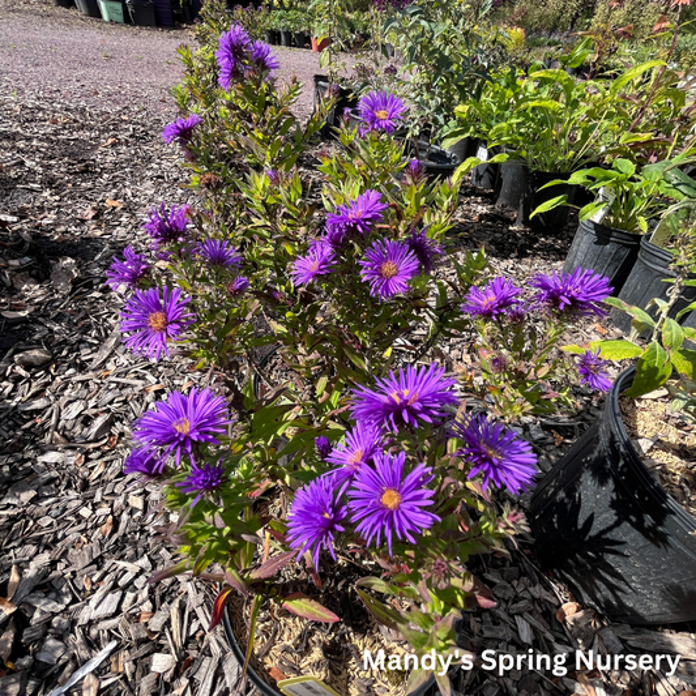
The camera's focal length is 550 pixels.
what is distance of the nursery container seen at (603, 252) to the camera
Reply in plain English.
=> Looks like 131.5cm.
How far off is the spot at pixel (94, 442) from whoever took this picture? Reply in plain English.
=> Roughly 95.0cm.
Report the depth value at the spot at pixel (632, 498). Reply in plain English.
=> It's 65.1cm away.
